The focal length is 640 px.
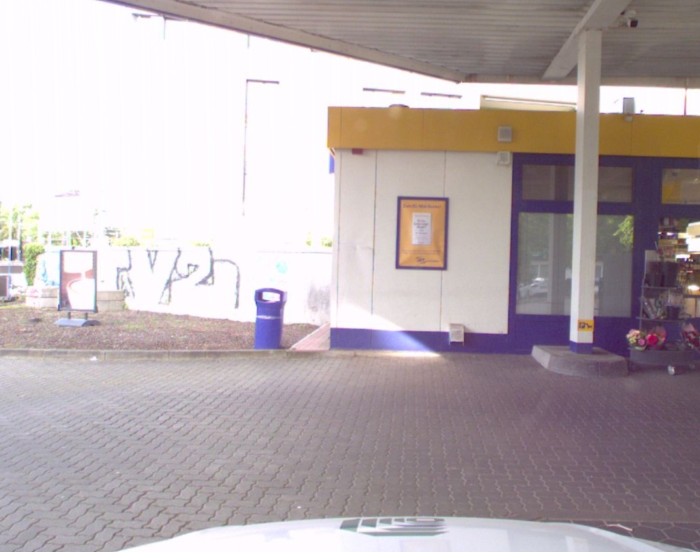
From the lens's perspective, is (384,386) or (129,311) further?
(129,311)

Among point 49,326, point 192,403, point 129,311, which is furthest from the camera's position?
point 129,311

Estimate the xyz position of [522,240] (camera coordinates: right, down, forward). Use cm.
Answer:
(256, -52, 928)

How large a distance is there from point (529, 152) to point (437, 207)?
5.03 ft

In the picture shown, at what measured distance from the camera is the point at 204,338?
11.0 metres

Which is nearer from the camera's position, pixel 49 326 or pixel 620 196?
pixel 620 196

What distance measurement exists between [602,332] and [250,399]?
529 cm

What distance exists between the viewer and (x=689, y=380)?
24.2 ft

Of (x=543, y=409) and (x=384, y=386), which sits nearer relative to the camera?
(x=543, y=409)

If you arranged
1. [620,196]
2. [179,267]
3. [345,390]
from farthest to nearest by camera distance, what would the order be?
1. [179,267]
2. [620,196]
3. [345,390]

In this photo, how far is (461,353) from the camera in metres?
9.19

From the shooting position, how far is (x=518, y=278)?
30.4 ft

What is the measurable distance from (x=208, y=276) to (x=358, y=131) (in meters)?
8.60

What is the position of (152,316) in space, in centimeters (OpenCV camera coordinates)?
(-497, 103, 1662)

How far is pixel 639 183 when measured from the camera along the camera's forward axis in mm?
9017

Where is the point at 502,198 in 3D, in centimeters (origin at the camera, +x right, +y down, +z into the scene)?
(226, -111, 921)

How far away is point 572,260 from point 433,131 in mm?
2683

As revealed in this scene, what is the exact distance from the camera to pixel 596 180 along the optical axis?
835 centimetres

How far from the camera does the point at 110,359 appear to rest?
973 cm

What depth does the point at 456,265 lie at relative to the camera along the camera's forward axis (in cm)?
927

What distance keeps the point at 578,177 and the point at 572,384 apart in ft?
9.19

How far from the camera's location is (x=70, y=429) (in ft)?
19.5

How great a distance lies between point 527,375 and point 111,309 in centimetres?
1439
